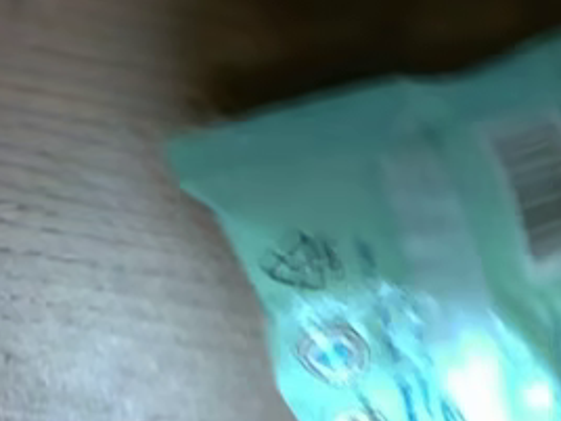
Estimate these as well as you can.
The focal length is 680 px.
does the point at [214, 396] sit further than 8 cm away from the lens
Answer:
Yes
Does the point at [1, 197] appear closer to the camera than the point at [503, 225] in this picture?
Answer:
No
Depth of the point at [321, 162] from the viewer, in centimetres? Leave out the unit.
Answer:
11.1
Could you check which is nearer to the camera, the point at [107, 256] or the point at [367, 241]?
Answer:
point at [367, 241]
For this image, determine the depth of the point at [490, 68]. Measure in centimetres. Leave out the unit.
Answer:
13.0
